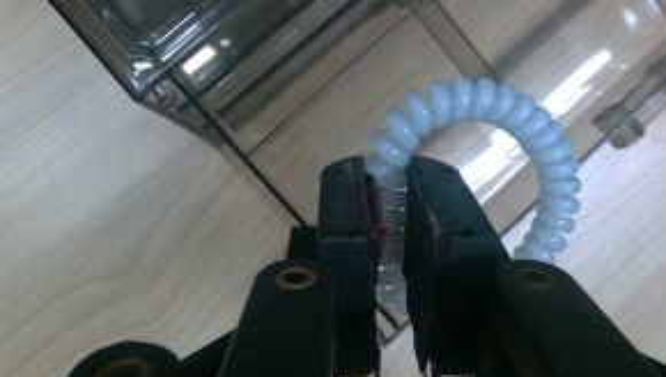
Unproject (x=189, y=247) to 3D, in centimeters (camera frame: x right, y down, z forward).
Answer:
(-6.5, 2.6, 22.8)

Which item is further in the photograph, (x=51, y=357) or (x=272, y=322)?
(x=51, y=357)

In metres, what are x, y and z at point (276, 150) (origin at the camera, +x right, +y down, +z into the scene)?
(-0.026, -0.018, 0.230)

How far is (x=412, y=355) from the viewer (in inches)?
9.10

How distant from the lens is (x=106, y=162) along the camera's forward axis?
227mm

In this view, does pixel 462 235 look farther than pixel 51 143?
No

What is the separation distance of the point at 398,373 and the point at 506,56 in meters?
0.158

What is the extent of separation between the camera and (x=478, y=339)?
82 millimetres

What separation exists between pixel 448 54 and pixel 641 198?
11.7 cm

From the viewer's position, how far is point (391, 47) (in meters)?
0.233

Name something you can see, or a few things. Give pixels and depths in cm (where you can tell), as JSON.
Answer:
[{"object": "box", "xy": [334, 35], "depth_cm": 23.2}, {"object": "pale blue coiled hair tie", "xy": [533, 150]}]

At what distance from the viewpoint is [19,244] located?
0.224 metres

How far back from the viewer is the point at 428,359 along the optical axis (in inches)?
3.35

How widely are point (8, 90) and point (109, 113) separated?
4.6 cm

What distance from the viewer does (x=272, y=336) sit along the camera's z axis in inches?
2.44

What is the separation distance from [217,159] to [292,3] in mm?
81

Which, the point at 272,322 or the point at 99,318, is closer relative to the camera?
the point at 272,322

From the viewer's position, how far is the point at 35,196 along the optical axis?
225mm
